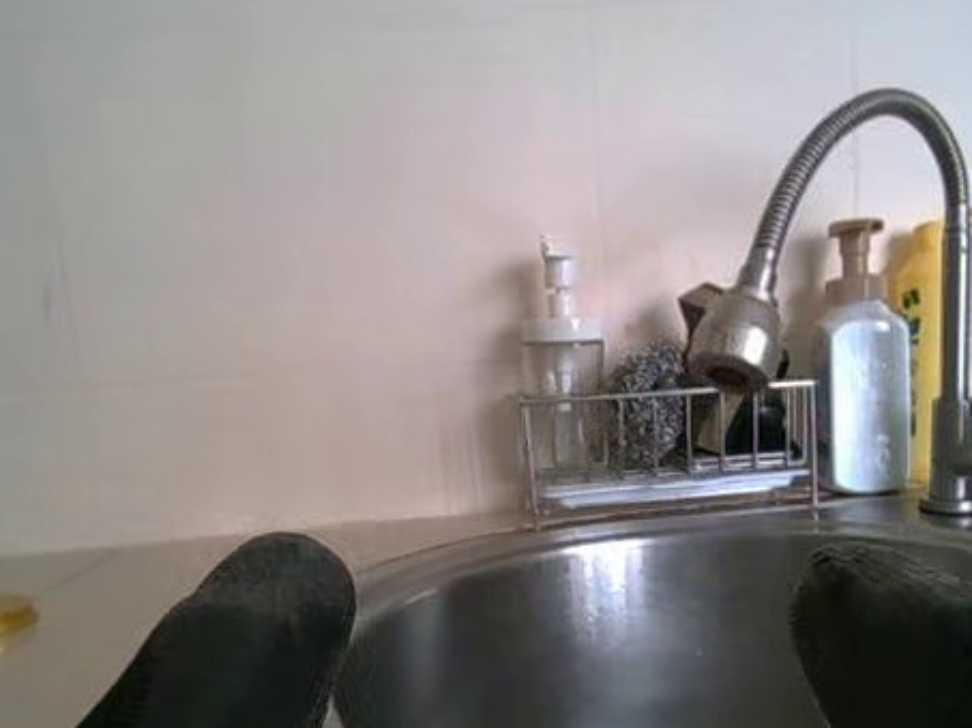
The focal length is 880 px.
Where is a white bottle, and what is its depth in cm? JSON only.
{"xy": [863, 338], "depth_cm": 58.4}
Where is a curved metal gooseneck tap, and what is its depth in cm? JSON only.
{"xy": [734, 348], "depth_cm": 39.3}
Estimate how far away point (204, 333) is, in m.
0.61
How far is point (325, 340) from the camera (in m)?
0.61
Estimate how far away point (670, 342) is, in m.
0.58
